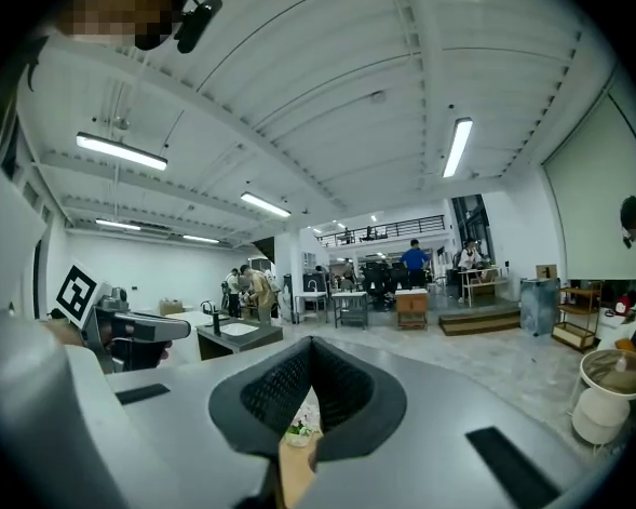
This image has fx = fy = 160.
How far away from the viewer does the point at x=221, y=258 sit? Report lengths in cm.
527.6cm
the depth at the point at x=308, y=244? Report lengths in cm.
486.1cm
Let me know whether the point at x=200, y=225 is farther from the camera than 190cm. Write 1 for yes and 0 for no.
1
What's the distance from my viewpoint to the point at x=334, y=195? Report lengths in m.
3.312m
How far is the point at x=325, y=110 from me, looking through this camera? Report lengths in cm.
140.2cm
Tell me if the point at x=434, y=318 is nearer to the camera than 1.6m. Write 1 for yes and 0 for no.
0
